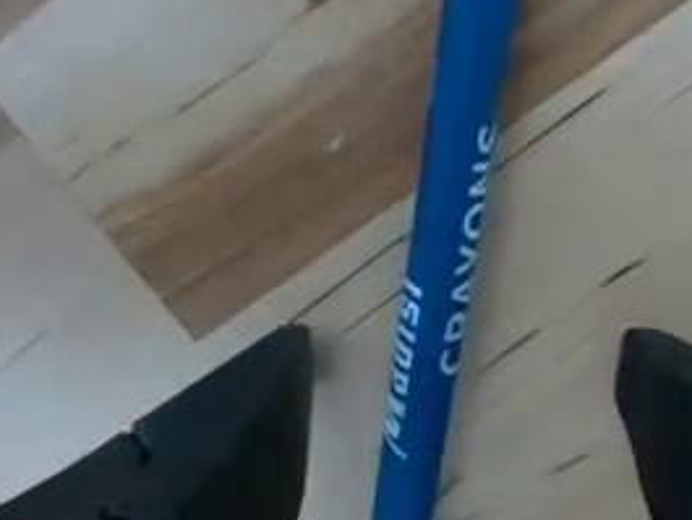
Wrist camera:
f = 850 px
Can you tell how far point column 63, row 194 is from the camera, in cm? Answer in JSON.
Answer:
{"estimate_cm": 10.7}
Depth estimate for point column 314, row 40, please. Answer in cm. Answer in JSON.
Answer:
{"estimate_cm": 9.7}
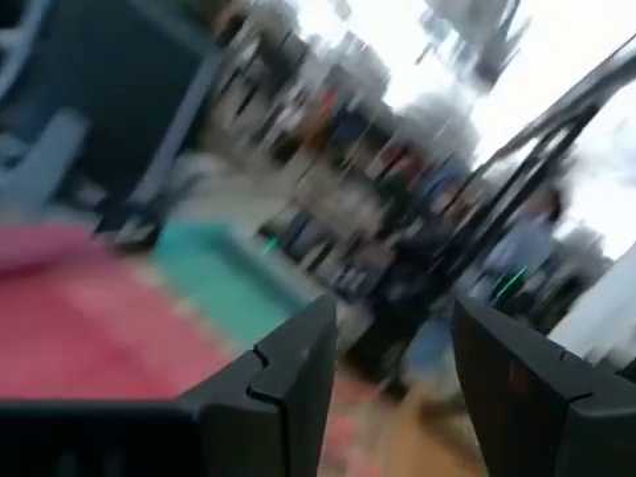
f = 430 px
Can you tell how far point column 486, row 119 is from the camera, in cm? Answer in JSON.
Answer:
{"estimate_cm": 367.0}
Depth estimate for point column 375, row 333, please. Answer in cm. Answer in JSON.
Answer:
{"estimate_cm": 76.4}
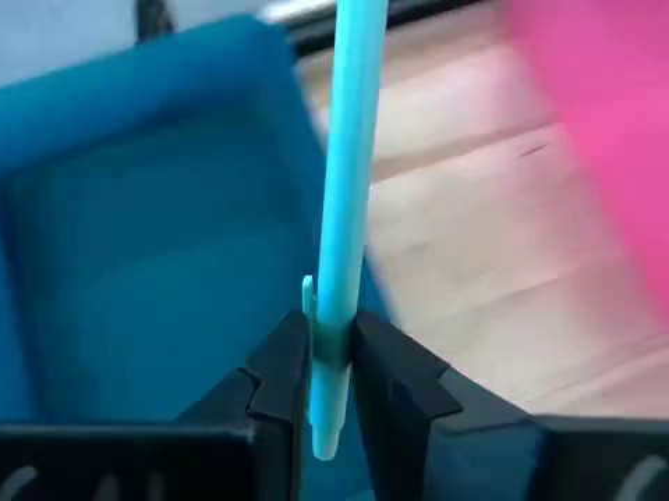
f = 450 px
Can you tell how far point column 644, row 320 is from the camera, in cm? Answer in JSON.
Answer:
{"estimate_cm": 26.7}
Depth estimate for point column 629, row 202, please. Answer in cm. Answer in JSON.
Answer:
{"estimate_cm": 28.2}
